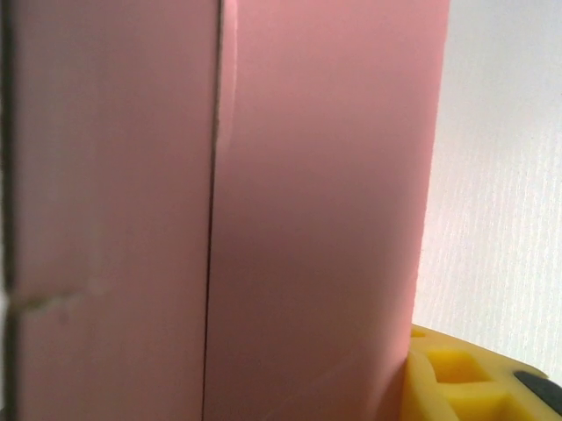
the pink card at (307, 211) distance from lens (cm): 5.6
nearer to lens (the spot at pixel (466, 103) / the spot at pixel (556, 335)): spot at pixel (556, 335)
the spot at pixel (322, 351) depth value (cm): 5.9
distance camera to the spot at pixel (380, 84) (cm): 5.6
